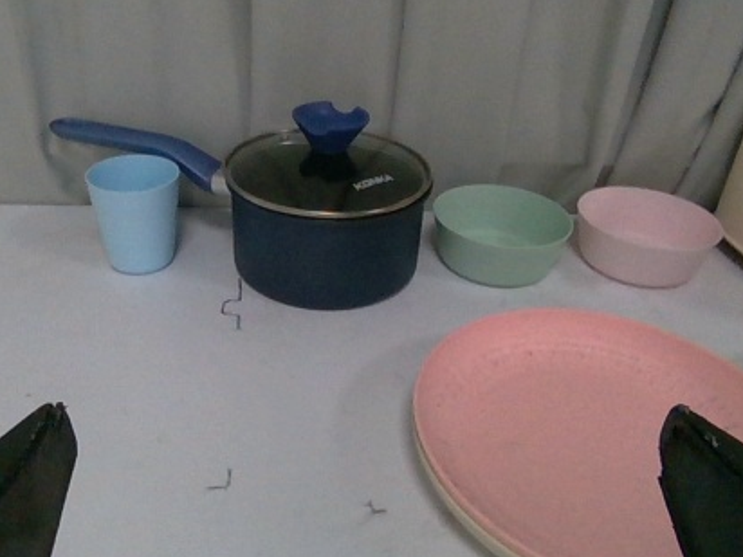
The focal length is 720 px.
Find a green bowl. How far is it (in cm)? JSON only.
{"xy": [496, 256], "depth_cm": 58.7}
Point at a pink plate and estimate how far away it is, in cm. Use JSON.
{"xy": [541, 402], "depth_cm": 47.0}
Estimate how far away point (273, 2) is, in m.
0.584
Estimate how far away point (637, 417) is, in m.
0.460
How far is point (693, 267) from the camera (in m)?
0.601
